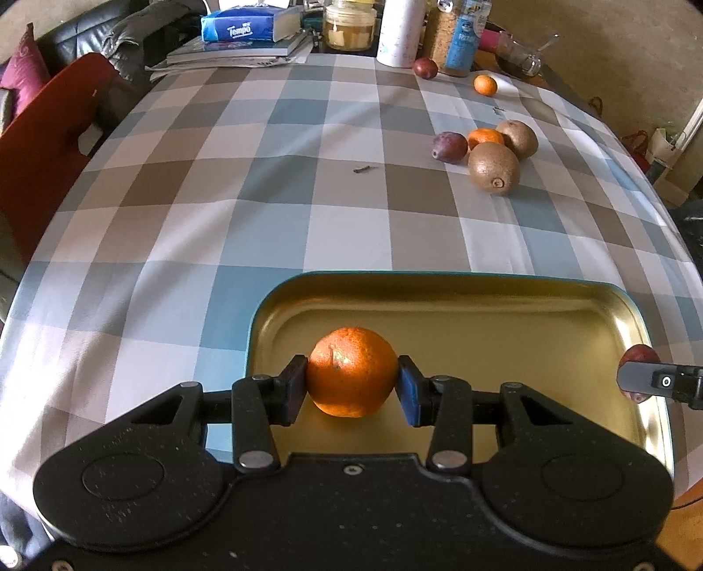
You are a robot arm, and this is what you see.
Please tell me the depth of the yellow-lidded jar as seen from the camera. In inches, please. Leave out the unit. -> 16.5
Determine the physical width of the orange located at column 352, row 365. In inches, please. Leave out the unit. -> 1.5
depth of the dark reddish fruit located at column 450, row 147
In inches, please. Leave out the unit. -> 11.6
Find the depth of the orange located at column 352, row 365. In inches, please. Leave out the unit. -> 5.1
